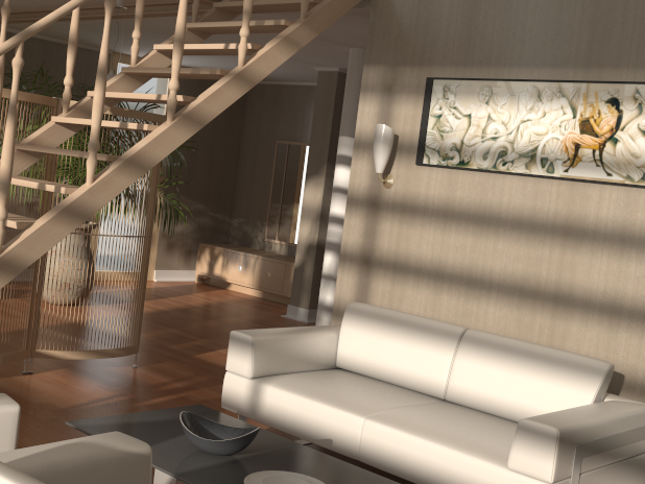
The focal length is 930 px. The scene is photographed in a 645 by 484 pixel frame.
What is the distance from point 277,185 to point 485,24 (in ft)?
19.1

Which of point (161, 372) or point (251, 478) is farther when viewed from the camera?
point (161, 372)

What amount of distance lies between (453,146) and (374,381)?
1.34 meters

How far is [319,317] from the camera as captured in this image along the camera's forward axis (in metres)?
7.31

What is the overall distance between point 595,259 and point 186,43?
2.75m

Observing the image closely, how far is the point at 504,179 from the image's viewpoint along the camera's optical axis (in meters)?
4.82

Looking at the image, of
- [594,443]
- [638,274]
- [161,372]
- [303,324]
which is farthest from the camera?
[303,324]

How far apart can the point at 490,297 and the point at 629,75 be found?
1306 millimetres

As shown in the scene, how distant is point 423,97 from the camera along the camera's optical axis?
517 centimetres

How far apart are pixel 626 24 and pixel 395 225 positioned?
5.39 feet

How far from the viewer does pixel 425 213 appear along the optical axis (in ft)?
16.9

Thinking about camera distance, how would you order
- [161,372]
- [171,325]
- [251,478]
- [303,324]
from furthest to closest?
[303,324]
[171,325]
[161,372]
[251,478]

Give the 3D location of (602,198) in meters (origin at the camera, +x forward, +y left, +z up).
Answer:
(4.46, -1.34, 0.21)

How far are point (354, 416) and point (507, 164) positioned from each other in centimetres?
161

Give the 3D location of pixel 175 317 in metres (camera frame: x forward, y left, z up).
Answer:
(8.08, 1.28, -0.66)

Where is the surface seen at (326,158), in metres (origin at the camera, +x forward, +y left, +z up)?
(8.65, -0.03, 0.79)

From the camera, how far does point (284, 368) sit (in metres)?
4.59

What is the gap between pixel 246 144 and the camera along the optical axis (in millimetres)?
10910

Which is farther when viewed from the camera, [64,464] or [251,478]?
[251,478]

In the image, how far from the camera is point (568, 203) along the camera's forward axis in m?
4.58

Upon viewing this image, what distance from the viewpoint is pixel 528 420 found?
11.3 ft

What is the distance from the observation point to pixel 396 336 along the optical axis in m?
4.66

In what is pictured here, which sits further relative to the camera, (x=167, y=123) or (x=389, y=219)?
(x=389, y=219)
